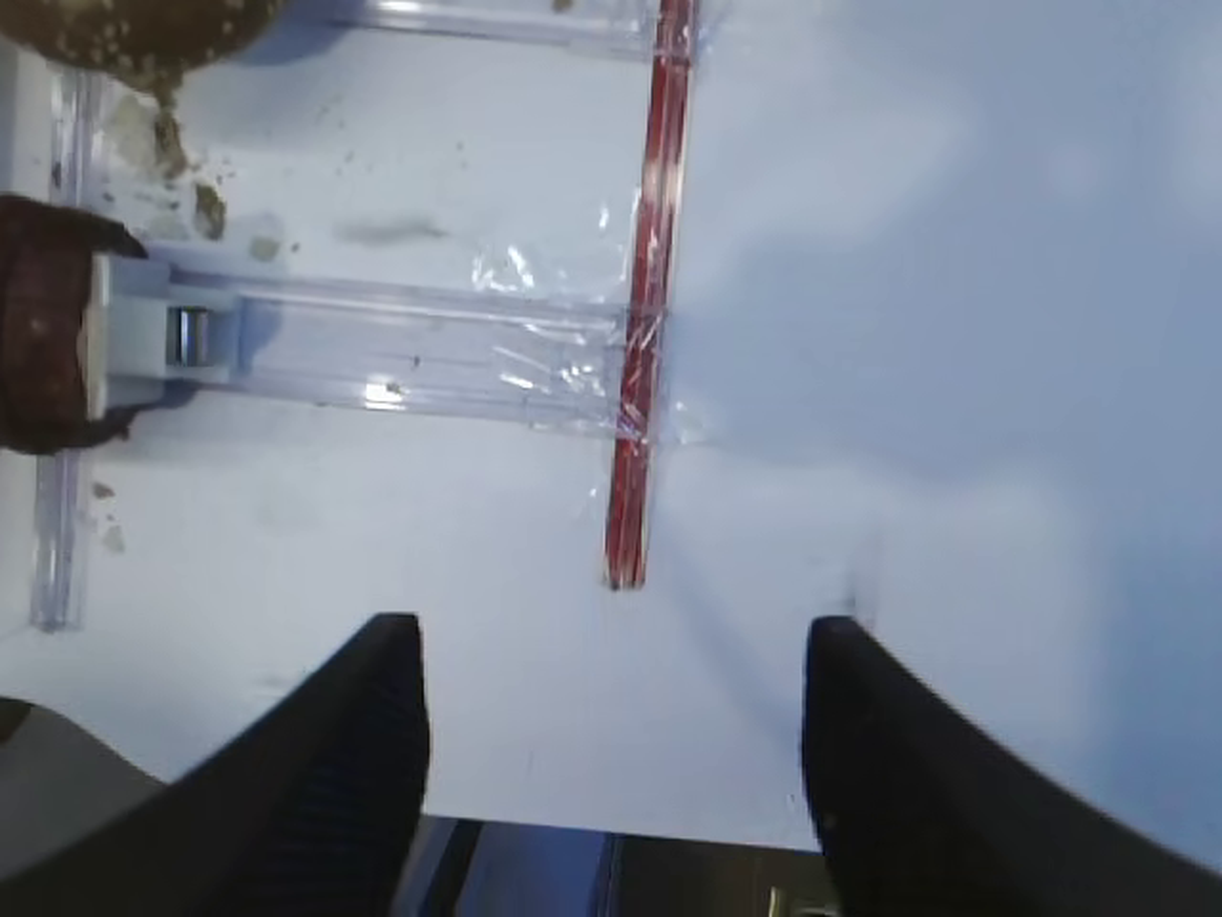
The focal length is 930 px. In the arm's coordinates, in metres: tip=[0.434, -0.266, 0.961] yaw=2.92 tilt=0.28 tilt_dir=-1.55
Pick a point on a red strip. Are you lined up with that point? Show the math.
Red strip: pixel (634, 524)
Going straight down, the gripper lands at: (648, 488)
Error right in the picture ≈ -0.004 m
Error up in the picture ≈ -0.011 m
Picture right, in the arm's axes = (cos(yaw), sin(yaw)) = (cos(2.92), sin(2.92)) = (-0.976, 0.220)
Picture up, in the arm's axes = (-sin(yaw), cos(yaw)) = (-0.220, -0.976)
Move = error right * picture right + error up * picture up = -0.004 * (-0.976, 0.220) + (-0.011) * (-0.220, -0.976) = (0.006, 0.010) m
Goal = tip + move = (0.434, -0.266) + (0.006, 0.010) = (0.440, -0.256) m
Distance to move = sqrt(0.006^2 + 0.010^2) = 0.012 m
Lined up (within 0.02 m)? 0.012 < 0.02, so yes
